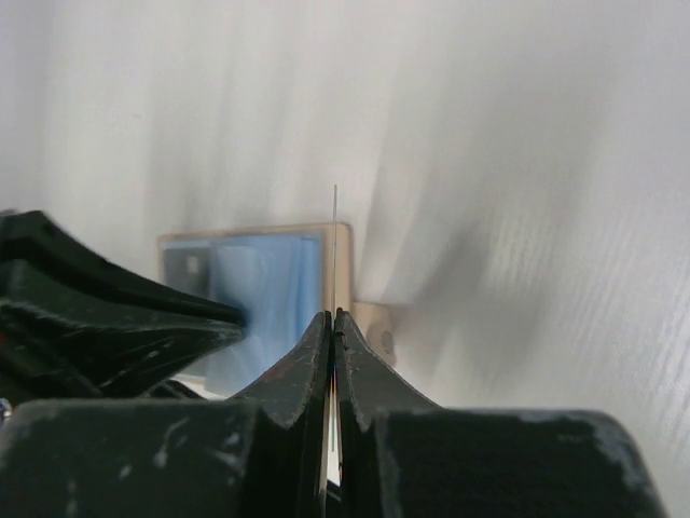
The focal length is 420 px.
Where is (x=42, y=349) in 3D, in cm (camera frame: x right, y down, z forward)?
(-13.3, 3.8, 18.4)

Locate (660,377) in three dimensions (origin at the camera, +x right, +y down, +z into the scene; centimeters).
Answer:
(11.5, 4.2, 15.3)

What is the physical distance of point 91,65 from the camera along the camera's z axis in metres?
0.347

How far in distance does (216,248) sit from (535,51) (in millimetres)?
202

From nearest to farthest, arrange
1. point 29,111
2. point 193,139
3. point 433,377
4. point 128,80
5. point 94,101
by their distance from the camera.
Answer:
point 433,377, point 193,139, point 128,80, point 94,101, point 29,111

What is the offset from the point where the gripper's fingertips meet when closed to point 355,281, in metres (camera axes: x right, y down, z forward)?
(0.009, -0.011, 0.071)

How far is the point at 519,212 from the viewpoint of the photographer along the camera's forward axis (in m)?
0.176

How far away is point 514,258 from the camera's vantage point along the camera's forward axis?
0.585ft

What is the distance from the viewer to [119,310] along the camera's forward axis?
20.6 centimetres

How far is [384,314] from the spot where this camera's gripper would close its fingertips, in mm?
67

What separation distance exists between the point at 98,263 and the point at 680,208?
0.835 feet

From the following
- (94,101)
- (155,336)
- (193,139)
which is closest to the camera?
(155,336)

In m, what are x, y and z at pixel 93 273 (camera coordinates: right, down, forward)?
(-0.124, 0.005, 0.207)

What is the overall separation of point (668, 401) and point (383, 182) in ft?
0.478

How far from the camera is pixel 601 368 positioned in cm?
16.3

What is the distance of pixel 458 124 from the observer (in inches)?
7.42

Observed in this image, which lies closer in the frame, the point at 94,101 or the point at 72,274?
the point at 72,274

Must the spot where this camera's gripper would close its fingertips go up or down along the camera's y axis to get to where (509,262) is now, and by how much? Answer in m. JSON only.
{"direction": "up", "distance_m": 0.020}

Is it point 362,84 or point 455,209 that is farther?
point 362,84

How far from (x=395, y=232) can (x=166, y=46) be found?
0.221 metres

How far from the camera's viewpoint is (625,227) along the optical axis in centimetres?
15.7

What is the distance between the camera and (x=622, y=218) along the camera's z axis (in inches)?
6.18

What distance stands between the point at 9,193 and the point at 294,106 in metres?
0.382

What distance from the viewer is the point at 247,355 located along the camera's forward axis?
255mm

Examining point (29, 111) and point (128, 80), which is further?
point (29, 111)

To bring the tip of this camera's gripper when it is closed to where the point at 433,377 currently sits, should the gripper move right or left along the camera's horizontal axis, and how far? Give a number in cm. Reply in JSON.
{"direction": "right", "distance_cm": 4.6}
